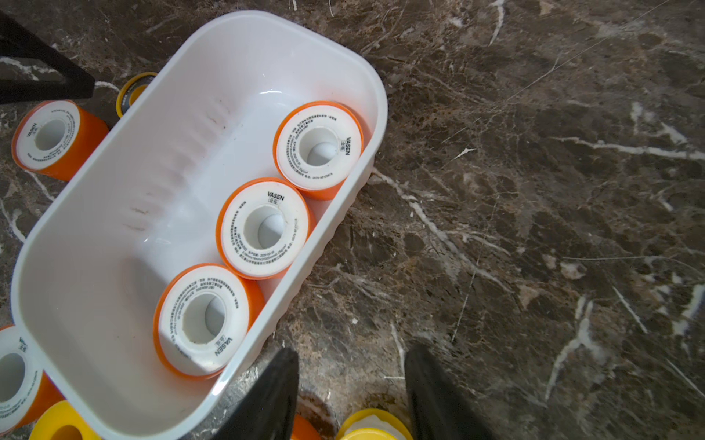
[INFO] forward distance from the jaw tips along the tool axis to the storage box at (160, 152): 13.5 cm.
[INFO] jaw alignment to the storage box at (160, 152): 15.5 cm to the left; 4.4 cm up.
